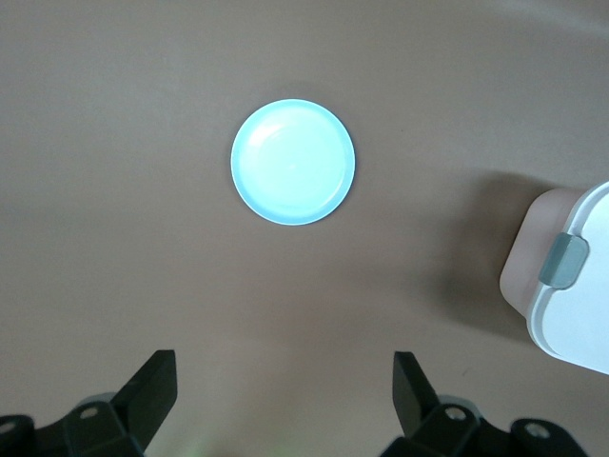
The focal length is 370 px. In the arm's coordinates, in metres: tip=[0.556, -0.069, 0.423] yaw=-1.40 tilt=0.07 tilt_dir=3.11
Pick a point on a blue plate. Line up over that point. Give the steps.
Blue plate: at (292, 159)
Spot straight below the gripper: (305, 228)
Offset right in the image ~ -0.016 m
Offset up in the image ~ 0.107 m
Image right, in the arm's axes = (cos(yaw), sin(yaw)) = (cos(-1.40), sin(-1.40)) = (0.170, -0.985)
Image up, in the arm's axes = (-sin(yaw), cos(yaw)) = (0.985, 0.170)
Move = offset right * image right + offset up * image up = -0.016 * (0.170, -0.985) + 0.107 * (0.985, 0.170) = (0.103, 0.034) m
Target = tip + move = (0.556, -0.069) + (0.103, 0.034) = (0.659, -0.035) m
Length of the move = sqrt(0.103**2 + 0.034**2) = 0.108 m
Lined up already (within 0.02 m)? 0.108 >= 0.02, so no
